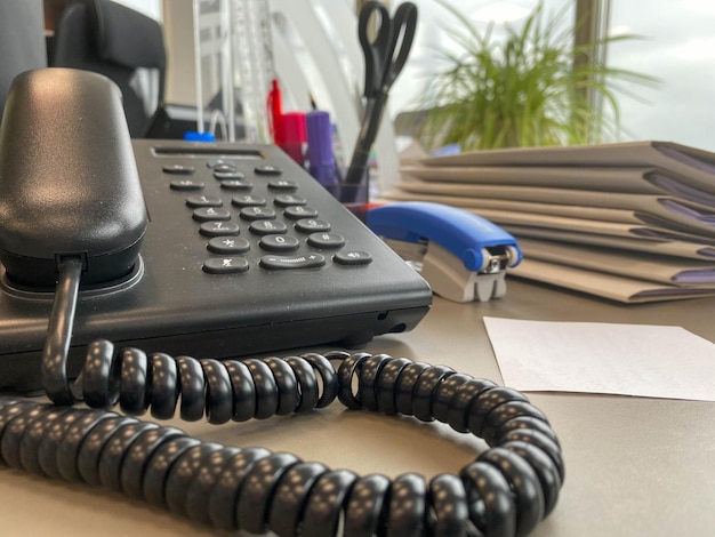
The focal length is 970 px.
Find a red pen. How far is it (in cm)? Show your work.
Pixel: (275, 113)
Endpoints: (273, 79), (278, 144)
Size in the image = √((278 - 273)² + (144 - 79)²) = 65 px
Actual size ≈ 3.9 cm
Depth = focal length × actual size / size in the image = 970 × 3.9 / 65 = 58.2 cm
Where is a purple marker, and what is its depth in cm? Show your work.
Pixel: (321, 151)
Endpoints: (314, 110), (334, 195)
Size in the image = √((334 - 314)² + (195 - 110)²) = 87 px
Actual size ≈ 5.0 cm
Depth = focal length × actual size / size in the image = 970 × 5.0 / 87 = 55.7 cm
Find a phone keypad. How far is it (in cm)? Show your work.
Pixel: (258, 221)
Endpoints: (162, 168), (366, 264)
Size in the image = √((366 - 162)² + (264 - 168)²) = 225 px
Actual size ≈ 9.0 cm
Depth = focal length × actual size / size in the image = 970 × 9.0 / 225 = 38.8 cm
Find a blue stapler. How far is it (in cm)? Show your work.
Pixel: (449, 248)
Endpoints: (369, 210), (504, 274)
Size in the image = √((504 - 369)² + (274 - 210)²) = 149 px
Actual size ≈ 7.1 cm
Depth = focal length × actual size / size in the image = 970 × 7.1 / 149 = 46.2 cm
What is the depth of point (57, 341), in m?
0.295
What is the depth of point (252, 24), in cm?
69.0
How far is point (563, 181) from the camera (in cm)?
50.4
